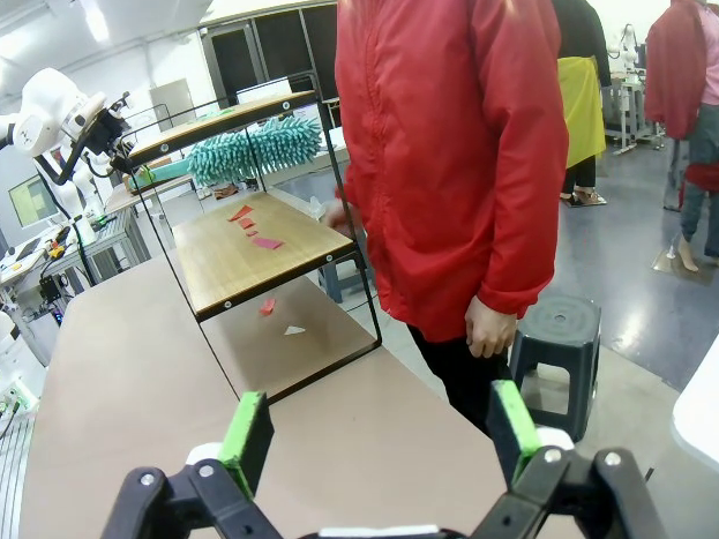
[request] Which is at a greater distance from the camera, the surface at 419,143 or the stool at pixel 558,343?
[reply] stool at pixel 558,343
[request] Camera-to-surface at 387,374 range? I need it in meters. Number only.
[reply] 0.513
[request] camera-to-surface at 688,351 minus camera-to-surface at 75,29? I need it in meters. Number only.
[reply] -1.862
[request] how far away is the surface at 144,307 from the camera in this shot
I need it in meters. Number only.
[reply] 0.844
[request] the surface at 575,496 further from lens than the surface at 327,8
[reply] Nope.
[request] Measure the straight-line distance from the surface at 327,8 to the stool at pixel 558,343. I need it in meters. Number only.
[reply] 7.541
